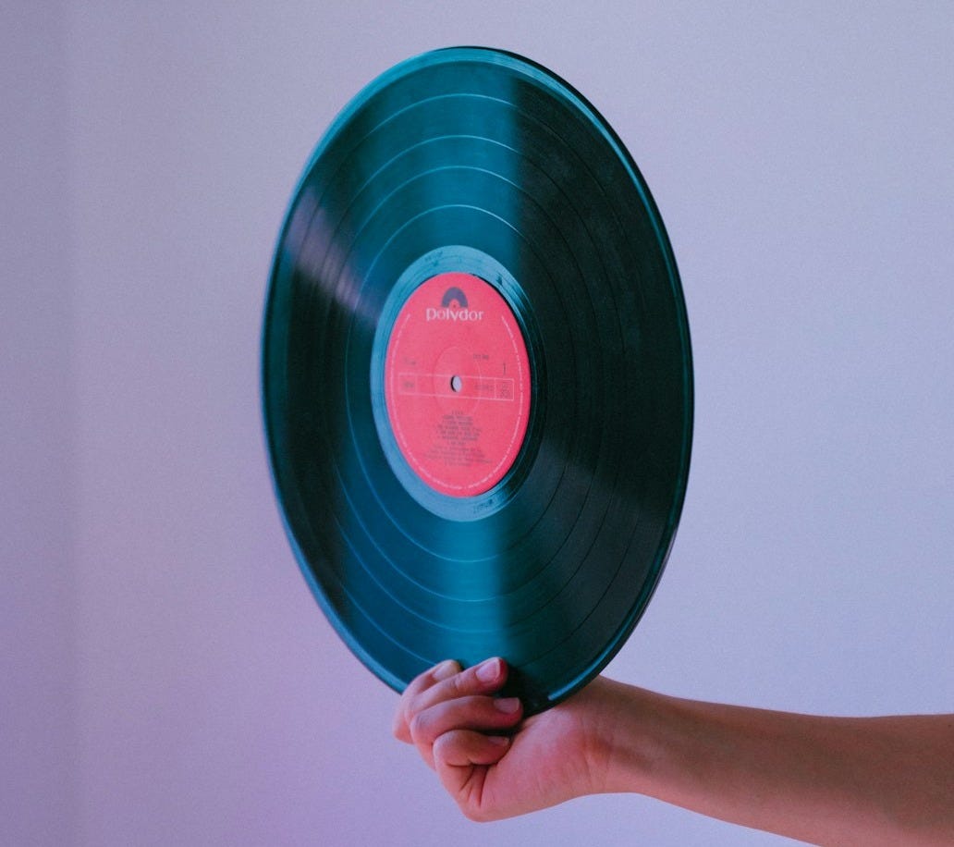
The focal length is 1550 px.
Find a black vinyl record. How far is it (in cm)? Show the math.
Pixel: (477, 376)
Edges: (458, 48), (530, 711)
Size in pixels = sqrt((530 - 458)**2 + (711 - 48)**2) = 667 px
Actual size ~ 29.8 cm
Distance = focal length * actual size / size in pixels = 1550 * 29.8 / 667 = 69.3 cm
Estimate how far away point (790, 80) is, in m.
0.928
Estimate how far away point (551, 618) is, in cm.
66.9
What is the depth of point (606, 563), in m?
0.647
